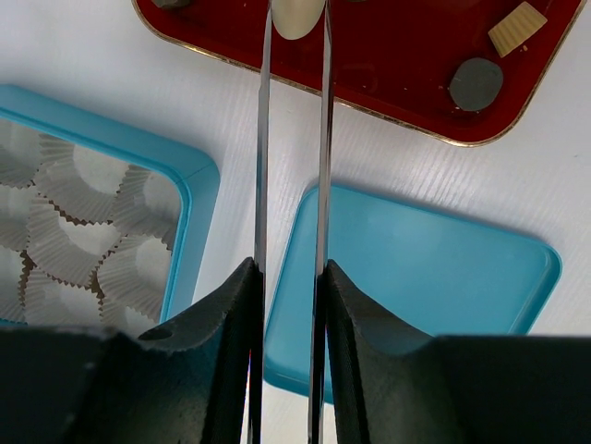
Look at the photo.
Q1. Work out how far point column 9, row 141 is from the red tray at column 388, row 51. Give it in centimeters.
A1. approx. 27.8 cm

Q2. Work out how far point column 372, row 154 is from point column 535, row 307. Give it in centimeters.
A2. approx. 16.3 cm

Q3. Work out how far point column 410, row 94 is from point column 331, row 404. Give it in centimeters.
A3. approx. 20.2 cm

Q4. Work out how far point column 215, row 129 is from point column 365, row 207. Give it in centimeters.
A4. approx. 11.6 cm

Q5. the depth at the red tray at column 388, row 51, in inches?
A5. approx. 8.5 in

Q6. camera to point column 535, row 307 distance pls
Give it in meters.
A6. approx. 0.259 m

